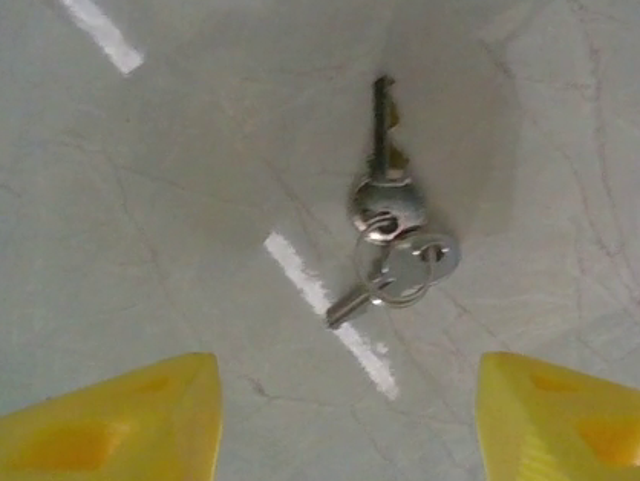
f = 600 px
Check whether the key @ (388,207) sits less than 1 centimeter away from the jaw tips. nope
